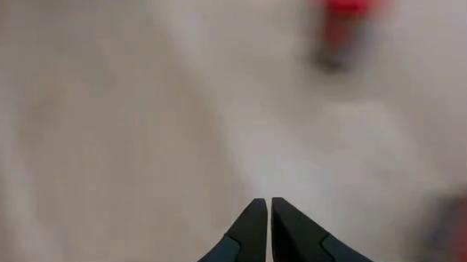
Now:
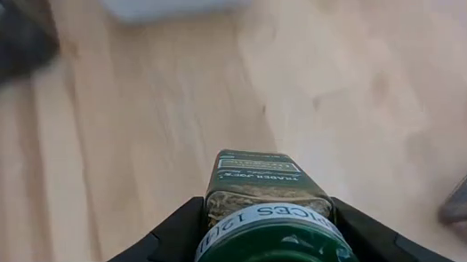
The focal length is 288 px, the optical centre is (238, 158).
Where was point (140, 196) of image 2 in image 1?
[65, 97]
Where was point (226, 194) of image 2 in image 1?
moved
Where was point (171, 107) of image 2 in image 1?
[86, 23]
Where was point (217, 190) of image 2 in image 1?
moved
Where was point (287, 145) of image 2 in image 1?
[184, 30]
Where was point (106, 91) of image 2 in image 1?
[29, 22]
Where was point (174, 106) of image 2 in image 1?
[89, 21]
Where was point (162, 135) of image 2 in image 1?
[80, 46]
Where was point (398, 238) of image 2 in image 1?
on the gripper
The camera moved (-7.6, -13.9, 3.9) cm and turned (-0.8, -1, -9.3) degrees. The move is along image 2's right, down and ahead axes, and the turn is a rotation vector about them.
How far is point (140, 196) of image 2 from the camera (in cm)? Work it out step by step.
In image 1: (65, 97)
Lens distortion: small
Without the rotation = (65, 97) rotated by (0.8, 1, 9.3) degrees = (83, 67)
Disparity in y = 67 − 196 = -129 px
Pixels from centre = 67 − 158 = -91 px
Depth = (focal length × move down − pixels from centre × move ahead) ÷ disparity = (288 × (-13.9) − (-91) × 3.9) ÷ (-129) = (-4003.2 − (-354.9)) ÷ (-129) = -3648.3 ÷ (-129) = 28.3 cm
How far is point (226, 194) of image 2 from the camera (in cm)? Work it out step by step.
In image 1: it moved, so can't triangulate
Depth by eye ≈ 8.7 cm
